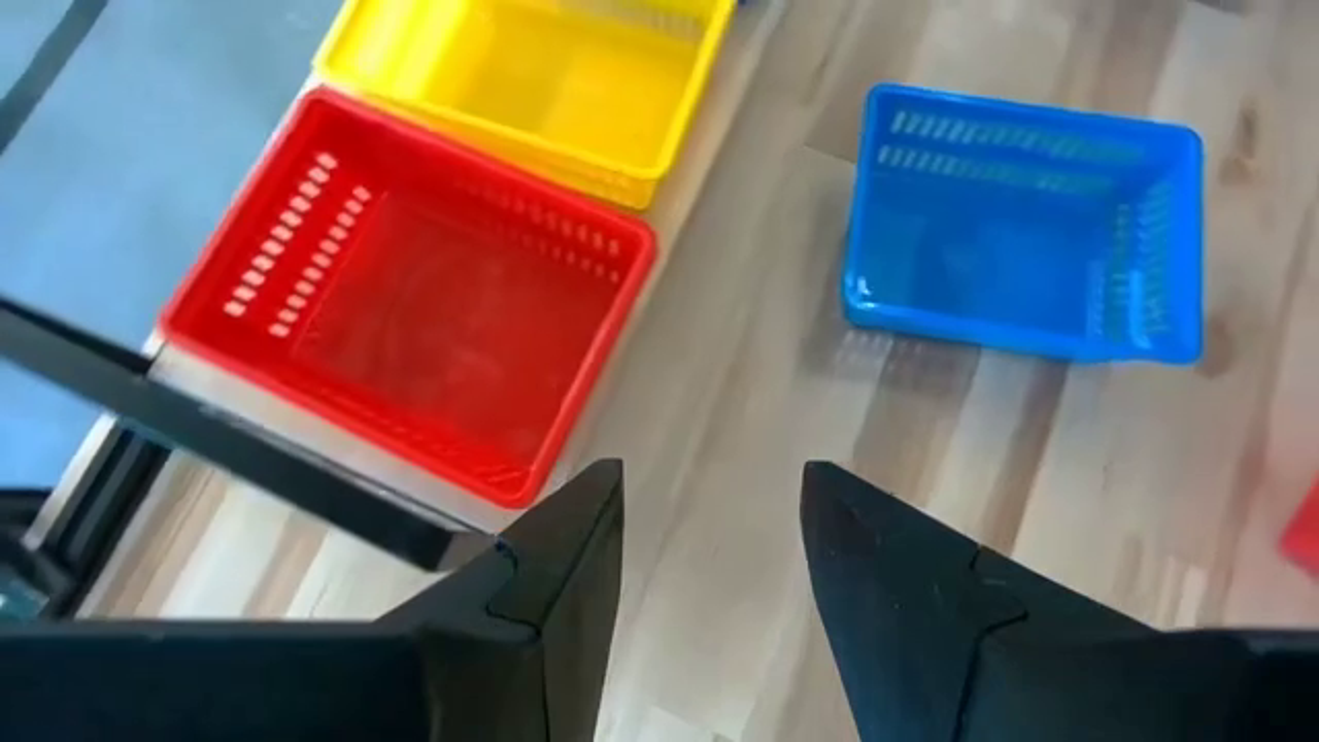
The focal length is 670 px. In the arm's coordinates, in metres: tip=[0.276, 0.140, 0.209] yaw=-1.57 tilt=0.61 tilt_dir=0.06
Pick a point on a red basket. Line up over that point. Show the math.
Red basket: pixel (413, 289)
Going straight down, the gripper lands at: (705, 532)
Error right in the image ≈ -0.136 m
Error up in the image ≈ 0.109 m
Image right, in the arm's axes = (cos(yaw), sin(yaw)) = (cos(-1.57), sin(-1.57)) = (0.001, -1.000)
Image up, in the arm's axes = (-sin(yaw), cos(yaw)) = (1.000, 0.001)
Move = error right · image right + error up · image up = -0.136 · (0.001, -1.000) + 0.109 · (1.000, 0.001) = (0.109, 0.136) m
New position = tip + move = (0.276, 0.140) + (0.109, 0.136) = (0.385, 0.276) m
Distance to move = √(0.109² + 0.136²) = 0.174 m
Lined up before the move (within 0.02 m)? 0.174 ≥ 0.02, so no
